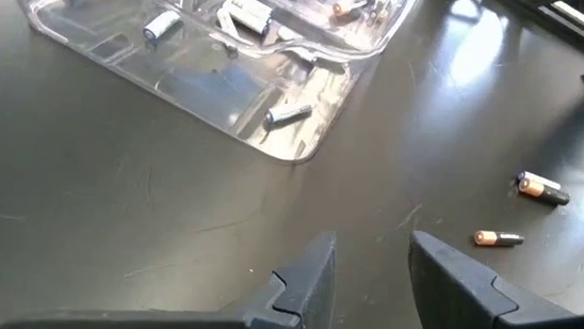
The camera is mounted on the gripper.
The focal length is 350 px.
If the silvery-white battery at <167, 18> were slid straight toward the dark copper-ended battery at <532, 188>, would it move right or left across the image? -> Right
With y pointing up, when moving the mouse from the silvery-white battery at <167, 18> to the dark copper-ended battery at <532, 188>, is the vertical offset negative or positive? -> Negative
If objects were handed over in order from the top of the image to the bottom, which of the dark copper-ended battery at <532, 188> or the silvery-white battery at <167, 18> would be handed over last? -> The dark copper-ended battery
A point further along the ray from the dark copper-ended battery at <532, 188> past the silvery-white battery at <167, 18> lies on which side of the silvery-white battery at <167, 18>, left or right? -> Left
